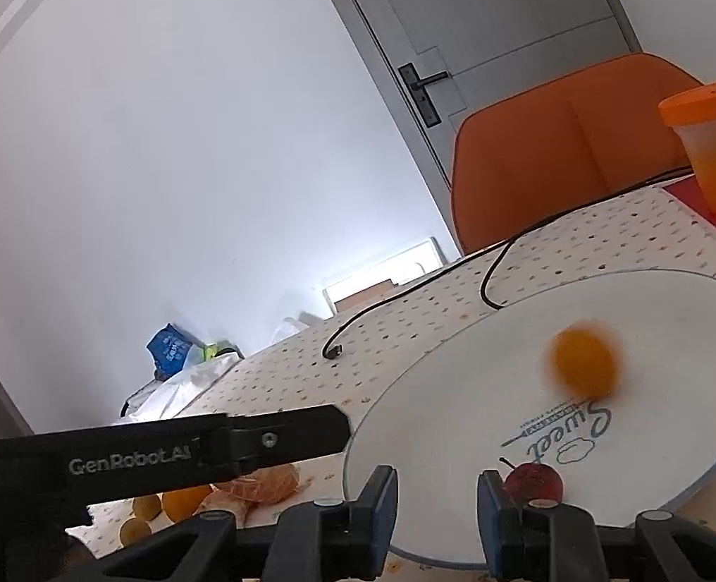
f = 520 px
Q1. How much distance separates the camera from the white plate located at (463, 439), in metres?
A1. 0.265 m

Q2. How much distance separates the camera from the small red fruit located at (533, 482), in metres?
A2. 0.184 m

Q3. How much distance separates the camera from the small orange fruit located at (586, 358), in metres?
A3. 0.235 m

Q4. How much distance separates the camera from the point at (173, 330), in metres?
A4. 2.128 m

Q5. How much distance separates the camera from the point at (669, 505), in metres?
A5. 0.122 m

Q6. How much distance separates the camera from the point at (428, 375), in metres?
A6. 0.303 m

